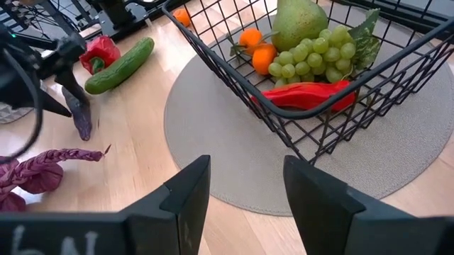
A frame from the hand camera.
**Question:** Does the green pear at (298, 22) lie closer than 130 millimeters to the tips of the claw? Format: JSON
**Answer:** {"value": false}

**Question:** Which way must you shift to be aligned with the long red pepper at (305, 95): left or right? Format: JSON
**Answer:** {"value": "right"}

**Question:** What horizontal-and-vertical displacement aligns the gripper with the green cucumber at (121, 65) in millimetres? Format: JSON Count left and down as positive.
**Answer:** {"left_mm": 219, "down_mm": -13}

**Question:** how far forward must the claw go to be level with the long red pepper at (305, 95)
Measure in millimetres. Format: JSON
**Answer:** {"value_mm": 167}

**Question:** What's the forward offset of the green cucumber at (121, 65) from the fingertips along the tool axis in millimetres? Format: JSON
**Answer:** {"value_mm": 370}

